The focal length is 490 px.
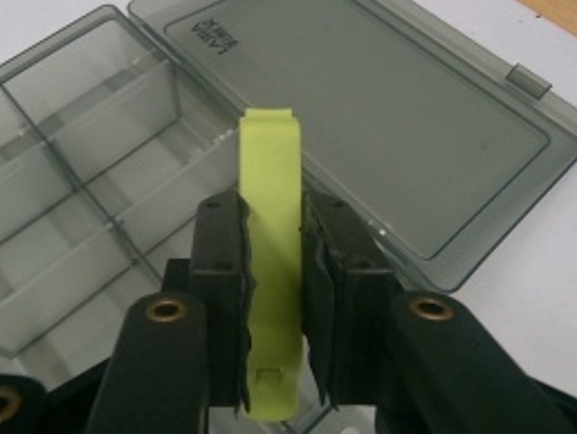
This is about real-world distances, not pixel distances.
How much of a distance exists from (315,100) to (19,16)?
0.607 ft

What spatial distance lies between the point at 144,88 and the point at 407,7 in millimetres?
161

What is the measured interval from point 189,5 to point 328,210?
0.215 metres

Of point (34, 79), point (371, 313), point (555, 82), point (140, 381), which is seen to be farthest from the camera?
point (555, 82)

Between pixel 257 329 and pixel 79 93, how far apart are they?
0.614 feet

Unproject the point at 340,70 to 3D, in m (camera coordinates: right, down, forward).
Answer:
(0.027, -0.077, 0.261)

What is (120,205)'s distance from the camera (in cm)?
22.3

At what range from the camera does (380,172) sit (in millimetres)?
236

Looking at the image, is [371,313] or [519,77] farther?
[519,77]

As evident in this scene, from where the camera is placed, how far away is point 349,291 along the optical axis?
7.3cm

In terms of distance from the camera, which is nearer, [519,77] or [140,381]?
[140,381]

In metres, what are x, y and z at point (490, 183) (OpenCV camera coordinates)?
(0.092, -0.016, 0.237)

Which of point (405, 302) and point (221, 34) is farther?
point (221, 34)

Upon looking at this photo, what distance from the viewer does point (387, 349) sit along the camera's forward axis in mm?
75

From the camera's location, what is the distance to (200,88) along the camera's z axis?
0.210m

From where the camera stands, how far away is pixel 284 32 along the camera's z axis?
0.268 m

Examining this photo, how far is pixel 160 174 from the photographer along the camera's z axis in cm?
23.2

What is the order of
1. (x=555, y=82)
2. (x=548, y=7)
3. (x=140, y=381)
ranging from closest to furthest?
(x=140, y=381)
(x=555, y=82)
(x=548, y=7)

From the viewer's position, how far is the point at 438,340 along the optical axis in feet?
0.212

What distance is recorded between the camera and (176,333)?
6.1 centimetres

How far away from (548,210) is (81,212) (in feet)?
0.715

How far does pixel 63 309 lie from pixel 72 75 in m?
0.109

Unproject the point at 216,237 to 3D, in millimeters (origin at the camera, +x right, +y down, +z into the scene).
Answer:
(-12, 3, 78)
